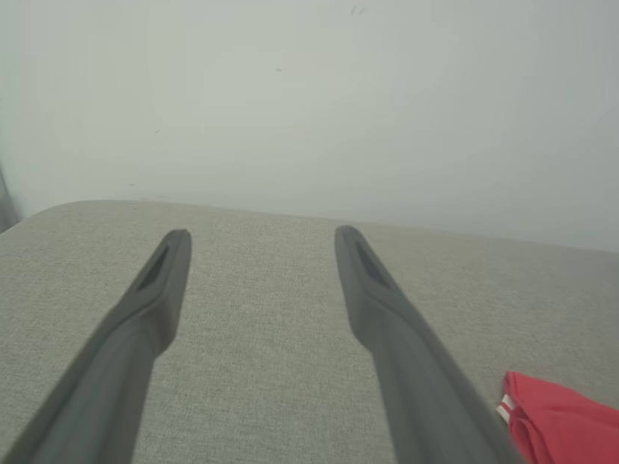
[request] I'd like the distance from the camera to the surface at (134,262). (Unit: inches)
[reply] ~13.7 inches
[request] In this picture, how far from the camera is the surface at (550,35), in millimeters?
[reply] ~523 millimeters
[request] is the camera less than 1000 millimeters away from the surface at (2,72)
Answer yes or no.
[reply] yes
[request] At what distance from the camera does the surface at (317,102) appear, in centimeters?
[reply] ~58.3 centimeters
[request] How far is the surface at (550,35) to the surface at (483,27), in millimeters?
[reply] ~97 millimeters
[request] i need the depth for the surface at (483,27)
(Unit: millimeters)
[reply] ~521 millimeters
